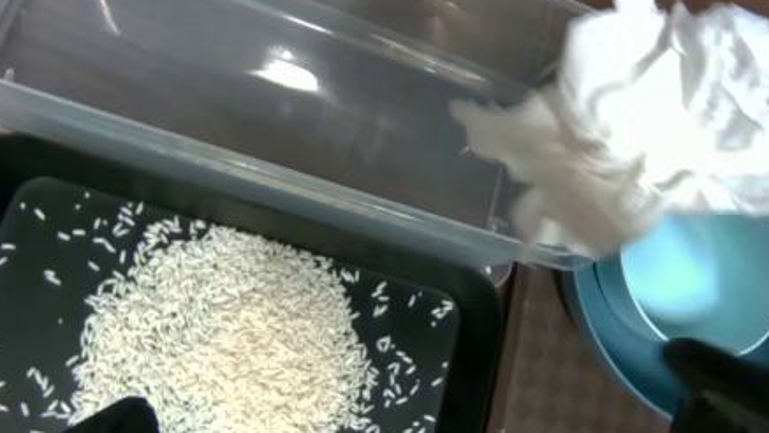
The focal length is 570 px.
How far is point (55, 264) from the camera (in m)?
0.287
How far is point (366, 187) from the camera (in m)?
0.338
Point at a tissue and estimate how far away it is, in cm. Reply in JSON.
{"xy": [688, 118], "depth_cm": 17.2}
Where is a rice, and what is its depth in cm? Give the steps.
Location: (220, 337)
Endpoints: (76, 364), (367, 407)
Size in the image = sqrt((367 - 76)^2 + (407 - 364)^2) = 294 px
Real size ≈ 14.9 cm
Distance = focal length * real size / size in the image = 570 * 14.9 / 294 = 28.9 cm
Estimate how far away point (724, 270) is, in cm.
38.2
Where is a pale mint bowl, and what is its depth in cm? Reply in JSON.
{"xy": [694, 282], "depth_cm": 38.4}
